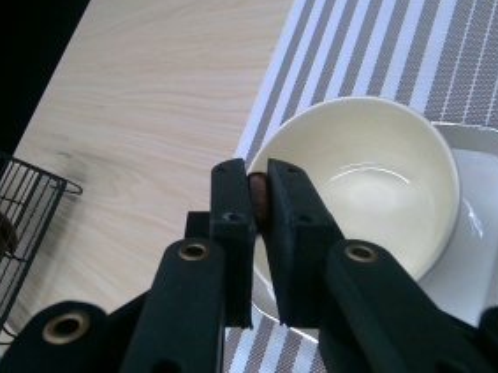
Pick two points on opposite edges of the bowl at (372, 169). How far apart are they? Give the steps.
Actual size: about 10.8 cm
Opposite edges: (296, 116), (454, 225)
Apparent size = sqrt((454 - 296)^2 + (225 - 116)^2) = 192 px
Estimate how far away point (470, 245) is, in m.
0.21
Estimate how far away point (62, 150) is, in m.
0.57
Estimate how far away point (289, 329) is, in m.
0.26
